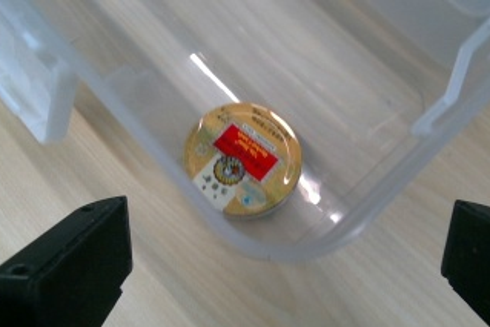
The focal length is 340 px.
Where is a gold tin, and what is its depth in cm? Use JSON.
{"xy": [241, 158], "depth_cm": 20.7}
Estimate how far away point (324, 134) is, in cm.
23.2
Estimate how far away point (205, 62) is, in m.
0.243
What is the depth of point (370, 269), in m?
0.209
